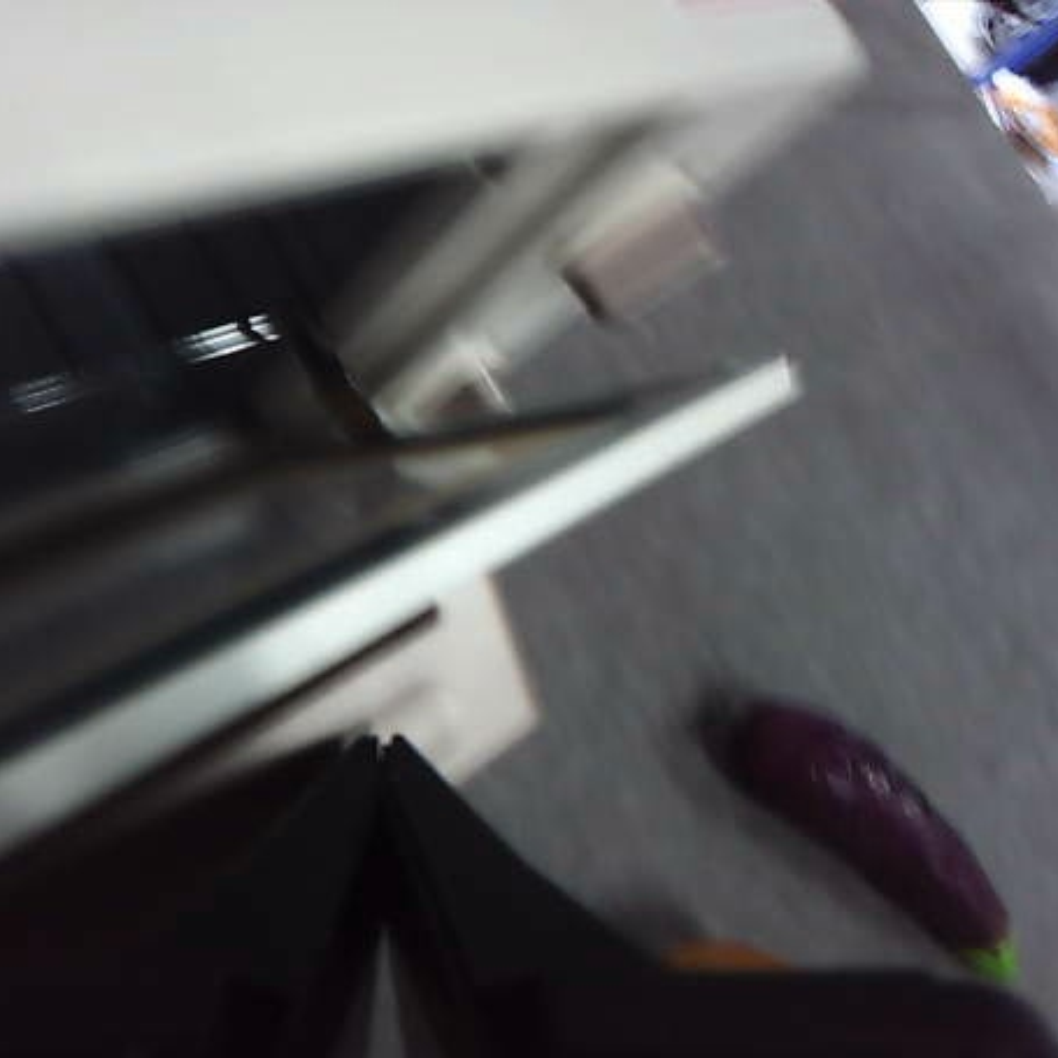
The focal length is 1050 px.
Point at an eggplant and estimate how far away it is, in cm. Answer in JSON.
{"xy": [815, 773], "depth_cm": 39.1}
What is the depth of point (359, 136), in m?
0.136
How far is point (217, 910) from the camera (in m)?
0.089
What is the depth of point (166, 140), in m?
0.120
